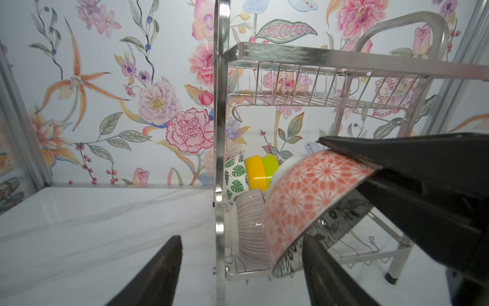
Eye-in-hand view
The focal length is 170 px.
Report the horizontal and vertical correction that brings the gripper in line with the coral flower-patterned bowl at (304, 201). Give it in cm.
3.7 right; 1.9 up
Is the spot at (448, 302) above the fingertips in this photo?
no
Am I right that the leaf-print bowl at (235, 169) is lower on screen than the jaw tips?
no
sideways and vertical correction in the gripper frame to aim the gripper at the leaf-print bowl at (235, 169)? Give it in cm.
1.0 left; 9.9 down
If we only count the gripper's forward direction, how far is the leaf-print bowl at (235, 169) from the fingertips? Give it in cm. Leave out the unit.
22.7
